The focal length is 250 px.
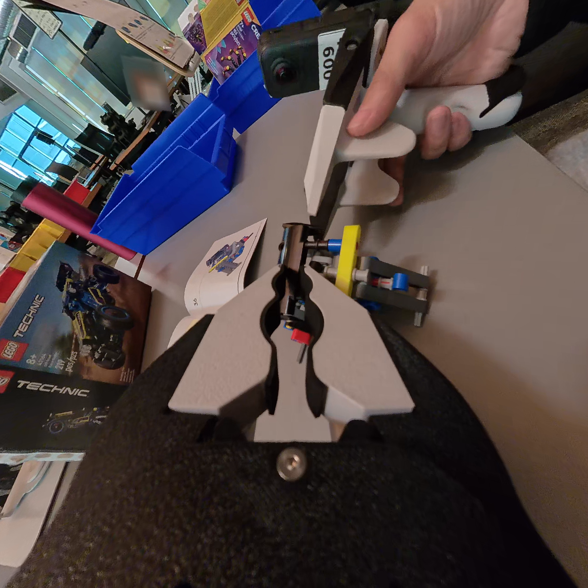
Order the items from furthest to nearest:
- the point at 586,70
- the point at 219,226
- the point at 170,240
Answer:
the point at 170,240 → the point at 219,226 → the point at 586,70

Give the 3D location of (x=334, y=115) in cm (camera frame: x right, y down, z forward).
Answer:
(2.4, -10.6, 14.7)

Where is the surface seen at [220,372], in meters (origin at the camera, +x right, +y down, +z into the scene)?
(-0.022, 0.023, 0.074)

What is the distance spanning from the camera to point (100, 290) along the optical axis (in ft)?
1.15

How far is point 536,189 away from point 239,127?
665 millimetres

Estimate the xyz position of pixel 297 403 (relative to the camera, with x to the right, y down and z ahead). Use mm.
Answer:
(3, 82, 183)

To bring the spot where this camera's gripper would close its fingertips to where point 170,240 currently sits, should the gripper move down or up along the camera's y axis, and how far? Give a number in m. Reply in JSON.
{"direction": "up", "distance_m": 0.094}

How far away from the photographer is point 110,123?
8.705ft

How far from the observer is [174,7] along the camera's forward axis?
16.122 ft

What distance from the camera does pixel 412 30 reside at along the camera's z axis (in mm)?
140

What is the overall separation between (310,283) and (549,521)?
0.444 feet

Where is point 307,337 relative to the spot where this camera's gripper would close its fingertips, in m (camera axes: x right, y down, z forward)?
(0.009, 0.042, 0.007)

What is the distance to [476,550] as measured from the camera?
40 millimetres

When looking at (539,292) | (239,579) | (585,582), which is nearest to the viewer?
(239,579)

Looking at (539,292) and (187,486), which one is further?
(539,292)

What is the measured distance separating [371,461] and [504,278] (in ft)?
0.49

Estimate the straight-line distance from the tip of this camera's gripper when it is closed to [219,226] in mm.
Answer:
294

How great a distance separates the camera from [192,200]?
444mm

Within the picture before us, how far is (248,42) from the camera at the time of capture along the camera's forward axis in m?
0.54

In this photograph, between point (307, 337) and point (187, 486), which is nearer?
point (187, 486)

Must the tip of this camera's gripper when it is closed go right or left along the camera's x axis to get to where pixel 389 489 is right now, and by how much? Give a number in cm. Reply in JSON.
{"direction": "right", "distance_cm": 1.8}

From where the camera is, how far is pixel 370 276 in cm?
13.5

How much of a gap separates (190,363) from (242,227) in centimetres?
30.7

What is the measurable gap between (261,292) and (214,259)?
0.804ft

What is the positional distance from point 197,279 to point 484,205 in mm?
298

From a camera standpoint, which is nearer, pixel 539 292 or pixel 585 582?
pixel 585 582

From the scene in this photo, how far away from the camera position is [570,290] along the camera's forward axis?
12.6 cm
